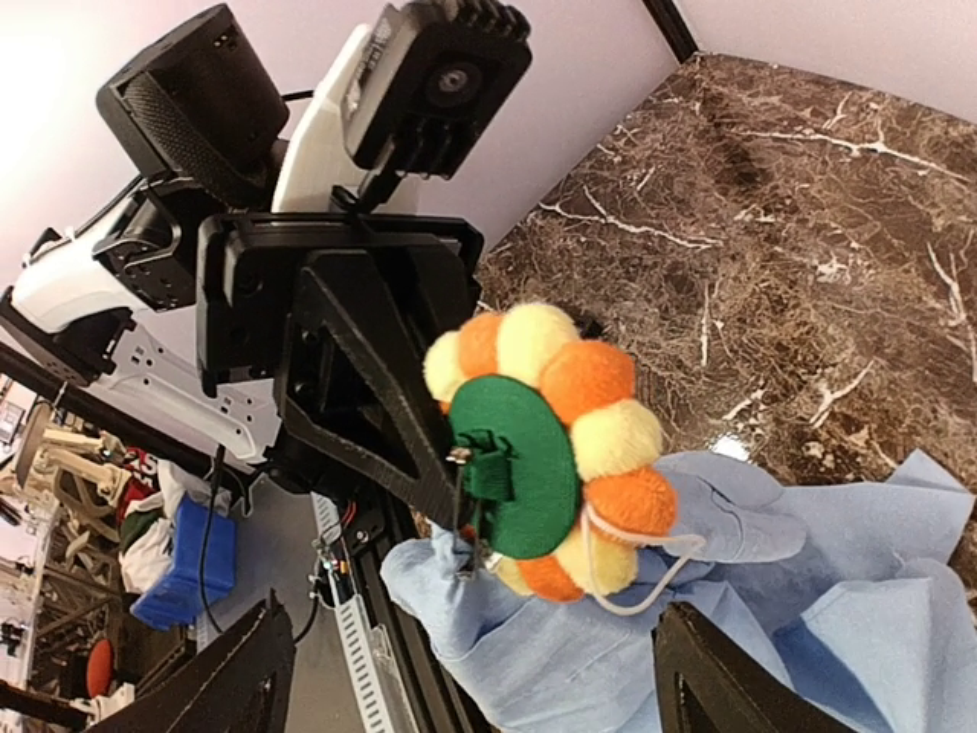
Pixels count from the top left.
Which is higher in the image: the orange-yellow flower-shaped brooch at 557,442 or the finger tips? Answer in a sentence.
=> In the image, the orange-yellow flower-shaped brooch at 557,442 appears higher than the finger tips.
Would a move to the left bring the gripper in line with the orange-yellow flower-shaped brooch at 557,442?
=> Nope
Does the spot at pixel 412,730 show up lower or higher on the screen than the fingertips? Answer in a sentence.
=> In the frame, the spot at pixel 412,730 appears lower than the fingertips.
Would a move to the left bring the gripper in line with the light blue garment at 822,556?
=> Nope
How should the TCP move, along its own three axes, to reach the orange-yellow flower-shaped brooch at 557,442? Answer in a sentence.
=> In the end effector's own frame, reaching the orange-yellow flower-shaped brooch at 557,442 takes a move of 0.016 m to the right, 0.031 m up and 0.022 m forward.
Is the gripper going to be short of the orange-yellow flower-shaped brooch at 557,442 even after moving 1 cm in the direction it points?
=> Yep
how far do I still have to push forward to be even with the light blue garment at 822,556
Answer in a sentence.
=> Looking down the gripper's axis, the fingertips are behind the light blue garment at 822,556 by 0.130 m.
